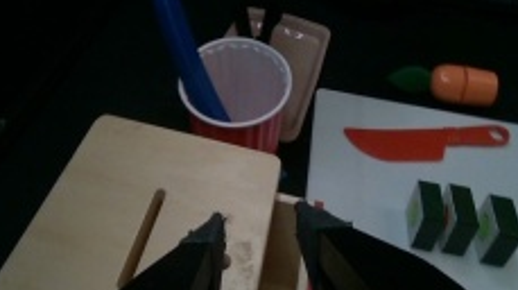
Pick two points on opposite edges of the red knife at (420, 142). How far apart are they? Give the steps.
Actual size: about 18.2 cm
Opposite edges: (354, 144), (508, 141)
Size in the image = sqrt((508 - 354)^2 + (144 - 141)^2) = 154 px
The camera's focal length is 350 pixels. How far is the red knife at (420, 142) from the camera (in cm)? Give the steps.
Distance = focal length * actual size / size in the image = 350 * 18.2 / 154 = 41.4 cm
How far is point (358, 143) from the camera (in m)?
0.405
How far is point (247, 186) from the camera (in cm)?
23.4
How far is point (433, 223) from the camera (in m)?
0.307
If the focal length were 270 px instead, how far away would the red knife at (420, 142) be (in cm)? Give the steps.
Distance = focal length * actual size / size in the image = 270 * 18.2 / 154 = 31.9 cm
